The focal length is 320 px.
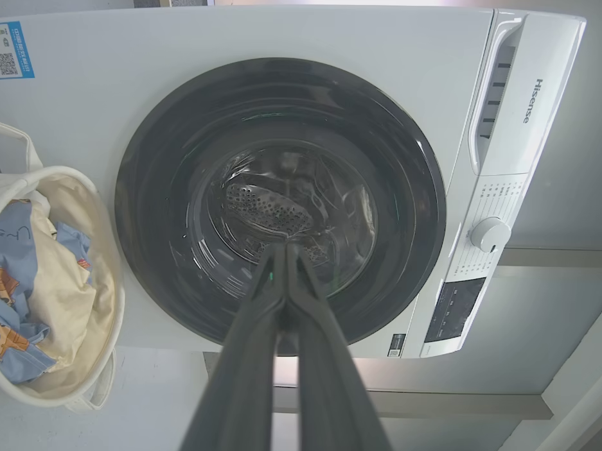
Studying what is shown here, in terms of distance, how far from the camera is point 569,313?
1.884 metres

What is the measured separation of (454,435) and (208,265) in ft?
8.863

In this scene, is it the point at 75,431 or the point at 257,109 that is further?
the point at 75,431

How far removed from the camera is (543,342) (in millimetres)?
2008

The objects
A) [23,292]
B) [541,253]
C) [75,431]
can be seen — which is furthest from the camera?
[541,253]

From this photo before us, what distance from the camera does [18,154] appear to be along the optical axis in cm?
44.9

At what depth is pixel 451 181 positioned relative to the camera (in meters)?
0.446

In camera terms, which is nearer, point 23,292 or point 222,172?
point 23,292

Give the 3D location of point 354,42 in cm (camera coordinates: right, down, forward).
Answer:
(6.3, -21.6, 36.9)

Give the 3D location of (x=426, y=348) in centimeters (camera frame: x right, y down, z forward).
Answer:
(24.8, 24.6, 64.2)

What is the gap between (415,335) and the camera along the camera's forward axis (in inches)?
24.30

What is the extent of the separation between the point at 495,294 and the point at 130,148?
6.369 feet

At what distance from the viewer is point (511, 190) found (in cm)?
45.8

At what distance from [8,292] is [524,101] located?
0.649 metres

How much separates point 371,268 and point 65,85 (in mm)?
508

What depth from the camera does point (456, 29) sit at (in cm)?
35.4

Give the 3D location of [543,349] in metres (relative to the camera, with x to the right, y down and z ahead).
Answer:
(1.549, 0.794, 2.038)

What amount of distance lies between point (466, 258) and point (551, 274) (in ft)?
5.345

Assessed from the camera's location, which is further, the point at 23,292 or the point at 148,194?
the point at 148,194

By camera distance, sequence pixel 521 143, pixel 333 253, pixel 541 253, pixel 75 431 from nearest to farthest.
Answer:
pixel 521 143, pixel 333 253, pixel 75 431, pixel 541 253

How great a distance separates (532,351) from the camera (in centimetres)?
205.0

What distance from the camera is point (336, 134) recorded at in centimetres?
41.8

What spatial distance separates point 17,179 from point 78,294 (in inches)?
6.41
